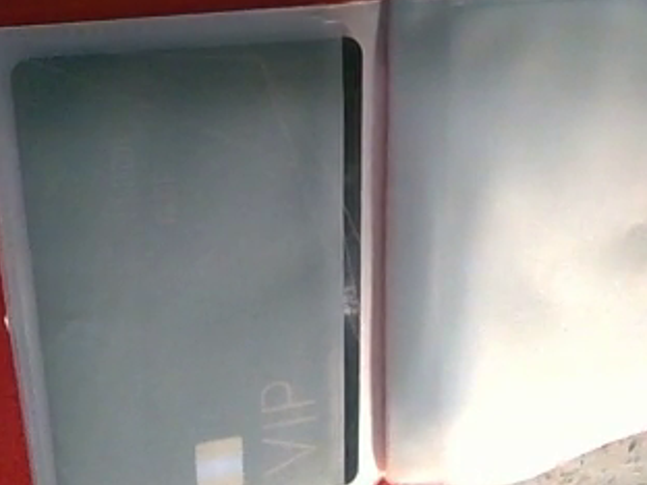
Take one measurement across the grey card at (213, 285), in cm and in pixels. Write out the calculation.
Real size: about 5.1 cm
Edges: (35, 303), (345, 272)
Apparent size = sqrt((345 - 35)^2 + (303 - 272)^2) = 312 px
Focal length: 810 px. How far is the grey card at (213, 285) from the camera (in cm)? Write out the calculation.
Depth = focal length * real size / apparent size = 810 * 5.1 / 312 = 13.2 cm
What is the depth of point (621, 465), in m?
0.184
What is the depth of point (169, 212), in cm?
12.7
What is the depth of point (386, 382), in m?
0.149
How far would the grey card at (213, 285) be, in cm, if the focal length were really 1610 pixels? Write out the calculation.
Depth = focal length * real size / apparent size = 1610 * 5.1 / 312 = 26.3 cm
